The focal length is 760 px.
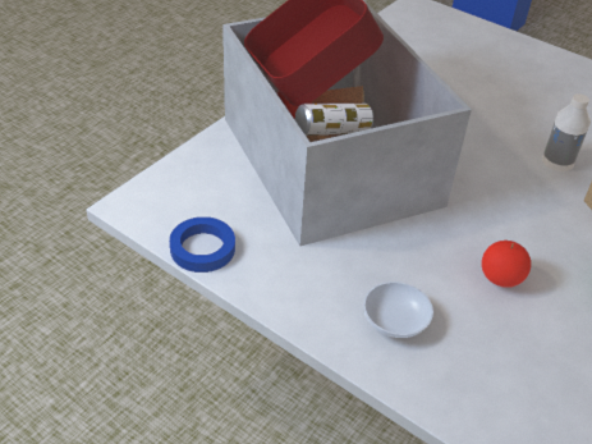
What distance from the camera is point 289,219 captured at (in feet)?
4.47

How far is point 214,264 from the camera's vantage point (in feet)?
4.21

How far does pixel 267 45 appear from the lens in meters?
1.49

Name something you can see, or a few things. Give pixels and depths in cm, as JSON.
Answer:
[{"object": "bowl", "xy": [398, 309], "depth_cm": 124.7}, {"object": "bottle", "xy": [568, 134], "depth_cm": 147.5}, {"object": "can", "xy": [334, 118], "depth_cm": 132.1}]

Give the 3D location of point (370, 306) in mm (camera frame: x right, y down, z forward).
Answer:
(120, 137, 1236)

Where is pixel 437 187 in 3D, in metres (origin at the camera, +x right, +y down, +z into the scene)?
(0.257, -0.062, 1.391)

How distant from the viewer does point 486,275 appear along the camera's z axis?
50.47 inches

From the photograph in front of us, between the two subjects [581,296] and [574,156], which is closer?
[581,296]

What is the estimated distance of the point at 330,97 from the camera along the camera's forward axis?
1485 millimetres

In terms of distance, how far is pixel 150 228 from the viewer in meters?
1.36

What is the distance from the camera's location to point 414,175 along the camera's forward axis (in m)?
1.34

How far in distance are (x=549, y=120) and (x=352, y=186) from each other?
59.5 centimetres

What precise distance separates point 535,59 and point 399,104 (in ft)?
1.72

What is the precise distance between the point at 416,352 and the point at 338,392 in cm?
71.0

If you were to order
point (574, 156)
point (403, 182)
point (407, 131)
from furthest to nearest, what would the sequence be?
point (574, 156), point (403, 182), point (407, 131)

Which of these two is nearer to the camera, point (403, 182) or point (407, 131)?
point (407, 131)

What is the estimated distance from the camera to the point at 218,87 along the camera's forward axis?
2.79 meters

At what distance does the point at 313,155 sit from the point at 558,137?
1.823ft
